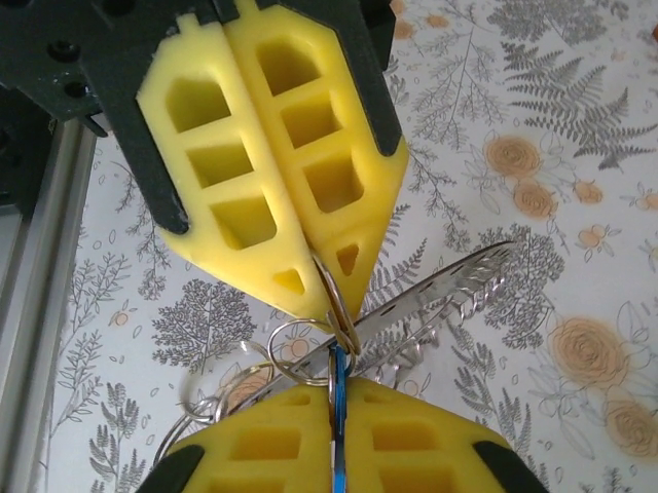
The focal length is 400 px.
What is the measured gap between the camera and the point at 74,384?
0.758 ft

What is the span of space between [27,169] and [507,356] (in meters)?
0.364

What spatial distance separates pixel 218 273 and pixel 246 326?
174mm

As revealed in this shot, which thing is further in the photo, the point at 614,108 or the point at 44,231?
the point at 614,108

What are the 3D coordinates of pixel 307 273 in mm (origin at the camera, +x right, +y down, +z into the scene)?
(-5, 5, 78)

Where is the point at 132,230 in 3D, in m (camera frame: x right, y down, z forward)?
(-0.141, -0.011, 0.282)

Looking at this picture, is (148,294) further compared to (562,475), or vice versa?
(148,294)

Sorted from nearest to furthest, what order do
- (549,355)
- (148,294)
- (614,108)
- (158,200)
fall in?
(158,200), (549,355), (148,294), (614,108)

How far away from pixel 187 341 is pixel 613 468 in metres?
0.238

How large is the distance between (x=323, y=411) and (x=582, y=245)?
0.251 metres

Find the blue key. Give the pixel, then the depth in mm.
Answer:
(340,374), 87 mm

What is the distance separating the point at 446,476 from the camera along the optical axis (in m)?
0.059

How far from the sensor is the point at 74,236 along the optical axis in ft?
0.931

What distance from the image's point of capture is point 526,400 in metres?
0.216

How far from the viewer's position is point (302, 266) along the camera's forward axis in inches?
3.07

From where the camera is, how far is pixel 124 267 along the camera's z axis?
0.268 meters

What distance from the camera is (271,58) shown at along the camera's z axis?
0.078 m

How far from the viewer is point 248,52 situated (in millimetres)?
75
